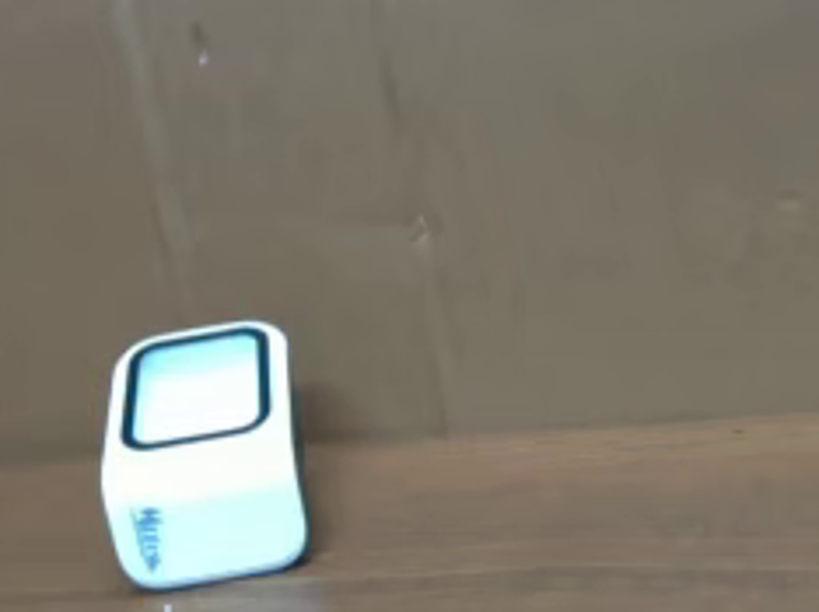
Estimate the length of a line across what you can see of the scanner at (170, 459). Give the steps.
Real size ≈ 8.7 cm
Edges: (102, 468), (297, 444)
Size in pixels = √((297 - 102)² + (468 - 444)²) = 196 px
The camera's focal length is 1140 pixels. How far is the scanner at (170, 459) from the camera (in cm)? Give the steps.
Distance from the camera = focal length · real size / size in pixels = 1140 · 8.7 / 196 = 50.6 cm
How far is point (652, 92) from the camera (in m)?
0.553
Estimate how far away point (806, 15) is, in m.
0.525
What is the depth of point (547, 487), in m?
0.571
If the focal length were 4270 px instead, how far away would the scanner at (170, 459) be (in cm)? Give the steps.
Distance from the camera = focal length · real size / size in pixels = 4270 · 8.7 / 196 = 189.5 cm
